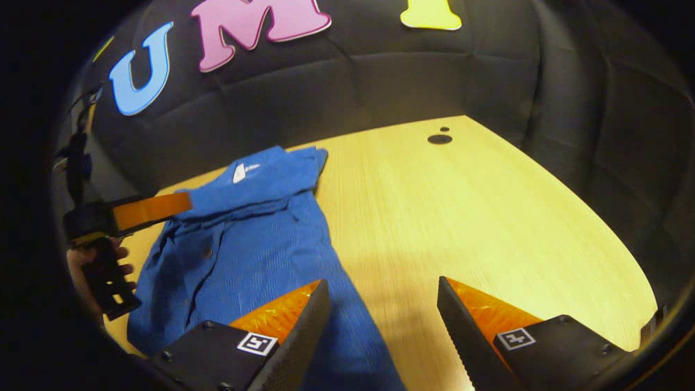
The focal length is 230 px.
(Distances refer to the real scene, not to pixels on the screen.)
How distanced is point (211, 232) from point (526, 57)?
91.1cm

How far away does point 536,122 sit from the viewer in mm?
476

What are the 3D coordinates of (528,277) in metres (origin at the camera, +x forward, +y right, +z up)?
(0.148, 0.170, -0.092)

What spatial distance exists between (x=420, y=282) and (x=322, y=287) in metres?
0.102

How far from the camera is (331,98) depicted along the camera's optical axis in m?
0.503

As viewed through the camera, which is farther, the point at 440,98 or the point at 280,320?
the point at 440,98

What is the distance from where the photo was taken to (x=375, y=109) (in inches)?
20.65

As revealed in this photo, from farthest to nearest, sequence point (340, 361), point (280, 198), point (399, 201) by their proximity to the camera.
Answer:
1. point (280, 198)
2. point (399, 201)
3. point (340, 361)

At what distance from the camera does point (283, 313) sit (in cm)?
10.2

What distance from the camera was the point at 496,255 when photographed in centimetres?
18.4

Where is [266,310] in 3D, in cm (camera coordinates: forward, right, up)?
(10.2, -4.7, -7.1)

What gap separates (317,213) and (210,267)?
18.6cm

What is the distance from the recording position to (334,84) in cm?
47.5

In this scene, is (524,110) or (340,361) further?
(524,110)

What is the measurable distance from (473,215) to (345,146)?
0.345 metres

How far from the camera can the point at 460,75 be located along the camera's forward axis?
441 millimetres

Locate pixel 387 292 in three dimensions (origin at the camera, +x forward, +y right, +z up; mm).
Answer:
(191, 35, -105)

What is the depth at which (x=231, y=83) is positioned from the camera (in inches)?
17.74

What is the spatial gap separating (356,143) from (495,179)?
1.055ft

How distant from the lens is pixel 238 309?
0.653 ft

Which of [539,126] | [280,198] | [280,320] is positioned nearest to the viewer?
[280,320]

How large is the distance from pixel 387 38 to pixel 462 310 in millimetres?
559

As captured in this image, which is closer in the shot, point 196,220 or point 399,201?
point 399,201
